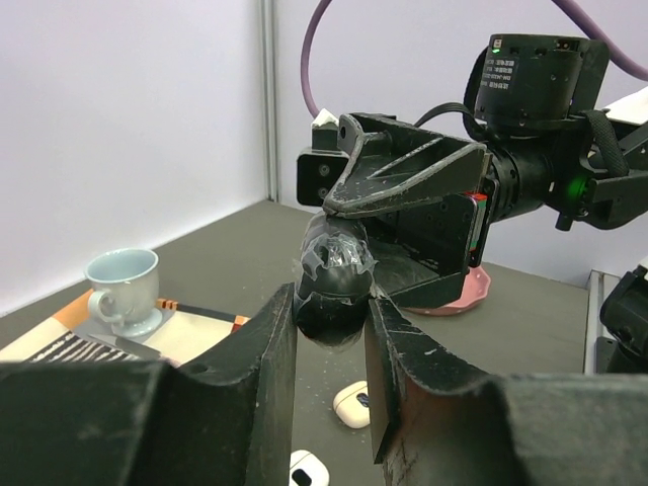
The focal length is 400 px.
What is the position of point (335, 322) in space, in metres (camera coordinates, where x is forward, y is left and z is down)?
(0.122, -0.002, 0.024)

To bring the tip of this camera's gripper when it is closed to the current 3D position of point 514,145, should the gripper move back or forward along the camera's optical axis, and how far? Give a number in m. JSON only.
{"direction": "forward", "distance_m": 0.110}

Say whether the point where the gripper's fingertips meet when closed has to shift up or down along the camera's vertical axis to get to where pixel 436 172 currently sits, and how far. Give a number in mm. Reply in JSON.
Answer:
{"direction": "up", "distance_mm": 49}

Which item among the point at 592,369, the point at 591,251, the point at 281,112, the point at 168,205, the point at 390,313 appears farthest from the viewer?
the point at 281,112

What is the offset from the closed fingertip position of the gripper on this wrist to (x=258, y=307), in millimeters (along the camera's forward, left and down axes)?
(442, 106, 76)

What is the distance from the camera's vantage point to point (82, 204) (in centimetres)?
63.8

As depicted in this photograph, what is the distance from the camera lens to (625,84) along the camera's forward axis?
1.940 ft

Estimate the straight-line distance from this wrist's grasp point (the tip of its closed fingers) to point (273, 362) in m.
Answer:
0.07

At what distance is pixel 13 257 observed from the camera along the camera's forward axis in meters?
0.57

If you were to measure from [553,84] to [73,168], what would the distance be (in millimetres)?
656

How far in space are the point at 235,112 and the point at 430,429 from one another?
90.0cm

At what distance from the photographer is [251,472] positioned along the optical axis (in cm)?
7.1

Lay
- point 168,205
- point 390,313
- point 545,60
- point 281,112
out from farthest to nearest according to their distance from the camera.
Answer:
point 281,112
point 168,205
point 545,60
point 390,313

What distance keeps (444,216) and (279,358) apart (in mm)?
141

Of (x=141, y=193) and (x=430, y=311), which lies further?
(x=141, y=193)

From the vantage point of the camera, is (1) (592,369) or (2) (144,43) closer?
(1) (592,369)

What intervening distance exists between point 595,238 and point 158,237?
0.81 m

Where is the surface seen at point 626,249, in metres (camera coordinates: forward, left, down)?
(0.674, -0.512, 0.010)

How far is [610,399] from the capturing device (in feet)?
0.10

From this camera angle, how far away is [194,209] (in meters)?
0.84

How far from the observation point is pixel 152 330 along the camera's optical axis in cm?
52.9

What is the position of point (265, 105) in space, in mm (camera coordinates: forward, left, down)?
(931, 150, -325)

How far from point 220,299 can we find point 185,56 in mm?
461

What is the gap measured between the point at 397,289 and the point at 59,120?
621 mm

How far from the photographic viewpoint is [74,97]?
58.7 centimetres

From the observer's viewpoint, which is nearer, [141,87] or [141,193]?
[141,87]

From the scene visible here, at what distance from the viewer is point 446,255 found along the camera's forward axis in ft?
0.69
